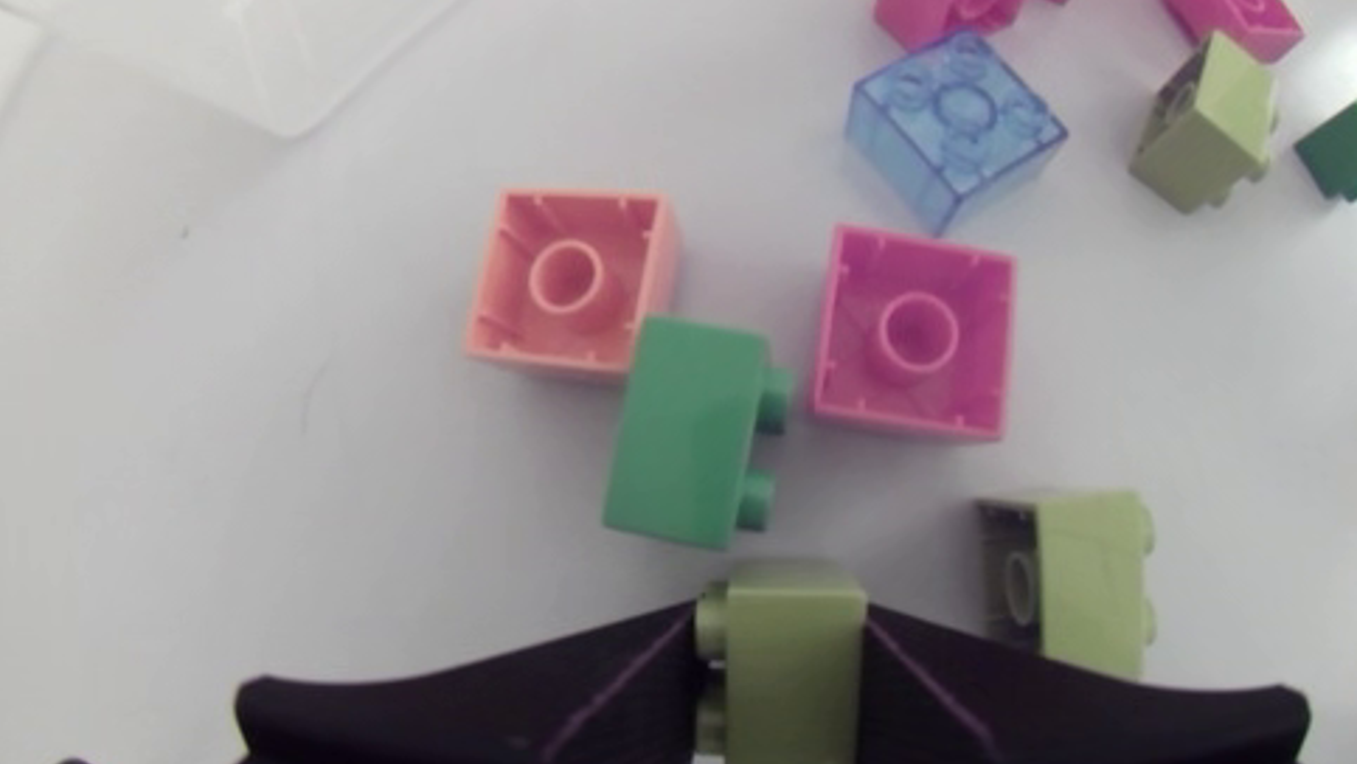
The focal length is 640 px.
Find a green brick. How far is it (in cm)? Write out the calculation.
Position in the image: (695, 431)
Edges: (680, 540), (720, 330)
Apparent size = √((720 − 680)² + (540 − 330)²) = 214 px
Actual size ≈ 3.0 cm
Distance from the camera = focal length × actual size ÷ apparent size = 640 × 3.0 ÷ 214 = 9.0 cm
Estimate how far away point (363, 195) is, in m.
0.125
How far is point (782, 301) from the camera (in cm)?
12.2
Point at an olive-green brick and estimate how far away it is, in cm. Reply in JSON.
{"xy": [799, 731], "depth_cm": 8.6}
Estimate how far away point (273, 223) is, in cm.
12.6
